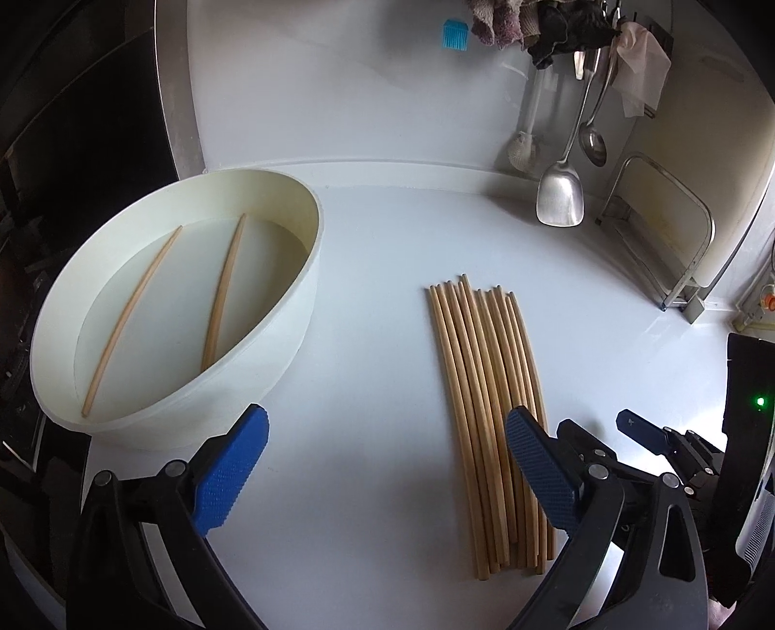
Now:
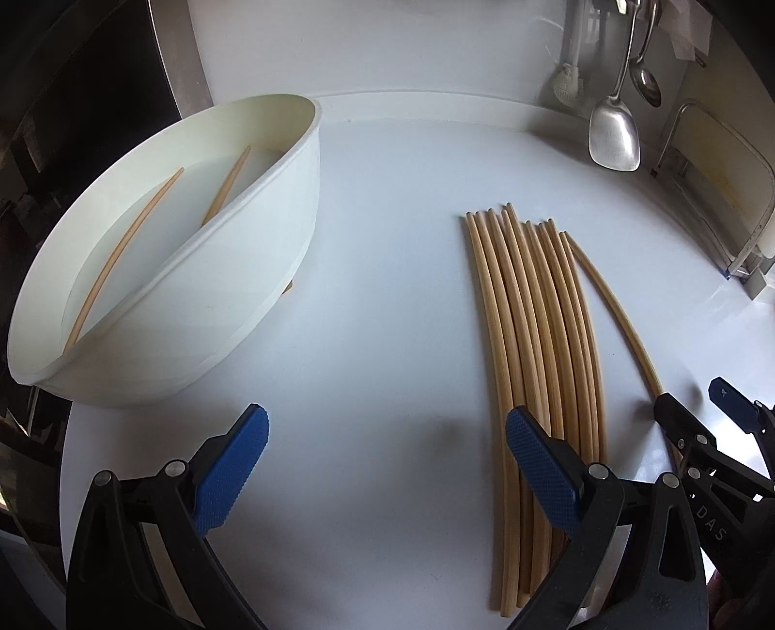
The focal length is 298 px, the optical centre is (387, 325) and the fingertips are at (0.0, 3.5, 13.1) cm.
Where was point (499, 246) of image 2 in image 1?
[455, 313]
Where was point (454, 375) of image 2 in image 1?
[421, 420]
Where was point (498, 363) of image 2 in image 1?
[457, 407]
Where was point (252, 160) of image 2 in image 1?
[249, 230]
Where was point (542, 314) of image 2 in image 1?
[489, 367]
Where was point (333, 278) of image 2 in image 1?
[327, 344]
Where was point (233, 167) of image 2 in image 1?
[234, 235]
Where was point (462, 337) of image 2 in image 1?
[428, 390]
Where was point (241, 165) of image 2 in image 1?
[241, 233]
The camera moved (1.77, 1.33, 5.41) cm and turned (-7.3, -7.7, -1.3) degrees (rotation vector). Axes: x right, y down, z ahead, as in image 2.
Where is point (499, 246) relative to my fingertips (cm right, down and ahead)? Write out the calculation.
In image 1: (455, 313)
Lens distortion: too large to triangulate
Depth by eye ~ 18.1 cm
Right of the camera ~ 7.3 cm
Down from the camera ~ -5.1 cm
From the fingertips = (right, down, depth) - fingertips = (7.3, -5.1, 18.1) - (0.0, 3.5, 13.1) = (7.3, -8.6, 5.0) cm
Between the fingers? no
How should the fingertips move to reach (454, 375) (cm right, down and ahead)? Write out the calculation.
In image 1: (421, 420)
Lens distortion: small
Without the rotation = (421, 420) rotated by (7.3, 7.7, 1.3) degrees = (459, 382)
Shift in y = 382 - 375 = 7 px, too small to triangulate
Depth by eye ~ 14.0 cm
Right of the camera = (x - centre x) * depth / focal length = (454 - 387) * 14.0 / 298 = 3.1 cm
Down from the camera = (y - centre y) * depth / focal length = (375 - 325) * 14.0 / 298 = 2.3 cm
From the fingertips = (right, down, depth) - fingertips = (3.1, 2.3, 14.0) - (0.0, 3.5, 13.1) = (3.1, -1.2, 0.9) cm
Between the fingers? maybe
